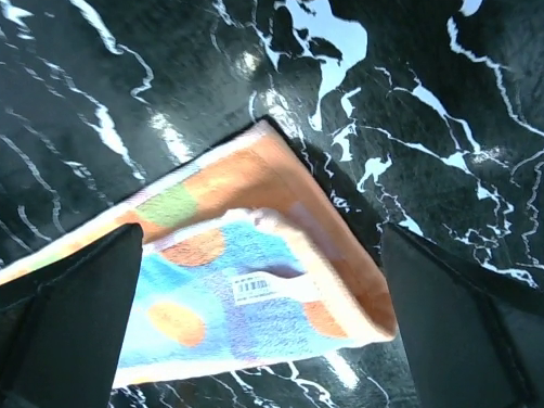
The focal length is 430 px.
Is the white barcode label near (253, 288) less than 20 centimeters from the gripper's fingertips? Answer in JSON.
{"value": true}
